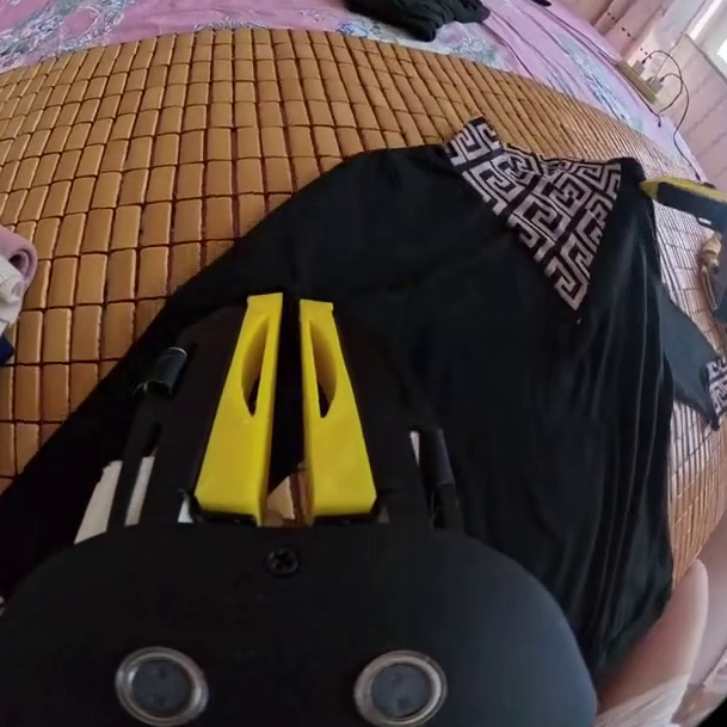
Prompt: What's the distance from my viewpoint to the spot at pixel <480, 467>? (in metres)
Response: 0.237 metres

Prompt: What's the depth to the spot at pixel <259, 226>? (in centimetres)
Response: 21.6 centimetres

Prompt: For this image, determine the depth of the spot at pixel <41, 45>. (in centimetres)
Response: 16.7 centimetres

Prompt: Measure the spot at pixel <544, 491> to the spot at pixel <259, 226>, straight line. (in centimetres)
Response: 30.5 centimetres

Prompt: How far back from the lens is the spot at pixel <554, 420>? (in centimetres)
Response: 26.7 centimetres

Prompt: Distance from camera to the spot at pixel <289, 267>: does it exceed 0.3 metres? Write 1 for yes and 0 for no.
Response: 0

